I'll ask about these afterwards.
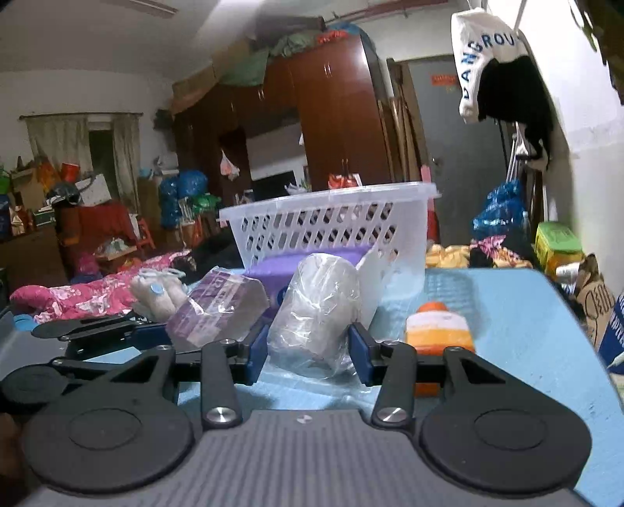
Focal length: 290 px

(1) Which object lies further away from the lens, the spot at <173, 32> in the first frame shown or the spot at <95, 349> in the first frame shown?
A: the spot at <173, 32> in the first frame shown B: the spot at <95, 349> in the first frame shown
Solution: A: the spot at <173, 32> in the first frame shown
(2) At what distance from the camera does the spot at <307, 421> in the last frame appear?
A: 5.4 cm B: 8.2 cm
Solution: A: 5.4 cm
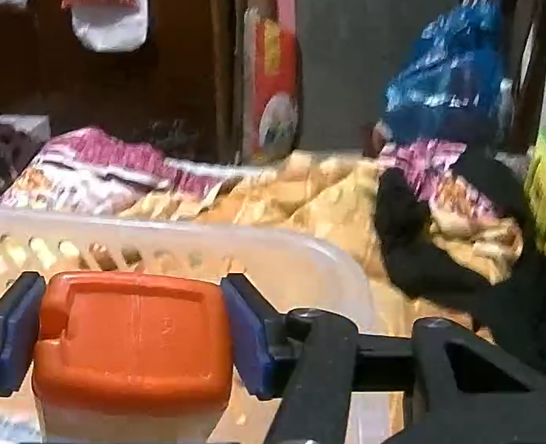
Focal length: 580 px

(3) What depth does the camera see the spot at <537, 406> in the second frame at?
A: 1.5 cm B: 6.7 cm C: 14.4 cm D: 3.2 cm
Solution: B: 6.7 cm
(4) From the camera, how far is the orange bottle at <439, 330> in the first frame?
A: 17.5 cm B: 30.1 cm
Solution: A: 17.5 cm
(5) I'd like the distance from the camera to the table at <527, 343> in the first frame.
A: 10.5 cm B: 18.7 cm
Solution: B: 18.7 cm
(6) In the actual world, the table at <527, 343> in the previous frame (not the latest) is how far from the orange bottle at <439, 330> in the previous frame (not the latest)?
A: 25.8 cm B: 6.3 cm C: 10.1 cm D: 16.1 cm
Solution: C: 10.1 cm
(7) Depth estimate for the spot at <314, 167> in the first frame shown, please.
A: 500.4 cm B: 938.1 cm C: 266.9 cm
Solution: C: 266.9 cm
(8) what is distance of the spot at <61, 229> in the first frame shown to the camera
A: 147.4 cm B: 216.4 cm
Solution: B: 216.4 cm
